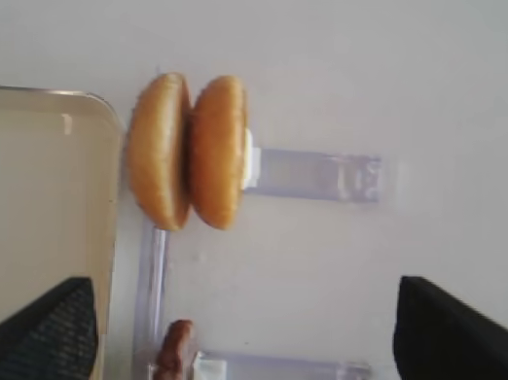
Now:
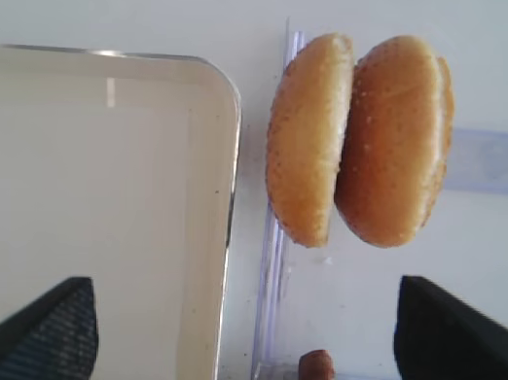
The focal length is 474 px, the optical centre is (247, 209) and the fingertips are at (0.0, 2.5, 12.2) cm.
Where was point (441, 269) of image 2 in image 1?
[286, 261]
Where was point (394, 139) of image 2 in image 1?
[211, 142]
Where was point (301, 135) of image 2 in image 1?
[142, 137]
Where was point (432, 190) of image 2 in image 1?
[238, 177]
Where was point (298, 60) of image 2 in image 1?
[146, 89]
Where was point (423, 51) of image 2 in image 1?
[231, 83]
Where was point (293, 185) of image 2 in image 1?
[139, 173]
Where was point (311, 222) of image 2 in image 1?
[157, 202]
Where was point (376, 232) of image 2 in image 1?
[209, 213]
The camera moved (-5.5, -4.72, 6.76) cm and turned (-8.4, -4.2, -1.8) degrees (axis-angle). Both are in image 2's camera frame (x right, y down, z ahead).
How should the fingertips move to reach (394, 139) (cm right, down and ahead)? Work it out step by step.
Same point in image 1: (211, 142)
Lens distortion: small
Corrected for the turn = (211, 142) rotated by (8.4, 4.2, 1.8) degrees = (249, 69)
Shift in x = 249 − 394 = -145 px
Pixels from centre = 249 − 247 = 2 px
Depth = (focal length × move right − pixels from centre × move ahead) / shift = (474 × (-5.5) − 2 × 6.76) / (-145) = (-2607 − 13.52) / (-145) = -2620.52 / (-145) = 18.1 cm
Right of the camera = (x − centre x) × depth / focal length = (394 − 247) × 18.1 / 474 = 5.6 cm
Down from the camera = (y − centre y) × depth / focal length = (139 − 209) × 18.1 / 474 = -2.7 cm
From the fingertips = (right, down, depth) − fingertips = (5.6, -2.7, 18.1) − (0.0, 2.5, 12.2) = (5.6, -5.2, 5.9) cm
Would the fingertips close on that exact spot? no
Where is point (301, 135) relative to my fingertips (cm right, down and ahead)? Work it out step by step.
Same point in image 1: (142, 137)
Lens distortion: small
Corrected for the turn = (142, 137) rotated by (8.4, 4.2, 1.8) degrees = (178, 62)
Shift in x = 178 − 301 = -123 px
Pixels from centre = 178 − 247 = -69 px
Depth = (focal length × move right − pixels from centre × move ahead) / shift = (474 × (-5.5) − (-69) × 6.76) / (-123) = (-2607 − (-466.44)) / (-123) = -2140.56 / (-123) = 17.4 cm
Right of the camera = (x − centre x) × depth / focal length = (301 − 247) × 17.4 / 474 = 2.0 cm
Down from the camera = (y − centre y) × depth / focal length = (135 − 209) × 17.4 / 474 = -2.7 cm
From the fingertips = (right, down, depth) − fingertips = (2.0, -2.7, 17.4) − (0.0, 2.5, 12.2) = (2.0, -5.2, 5.2) cm
Would the fingertips close on that exact spot? no
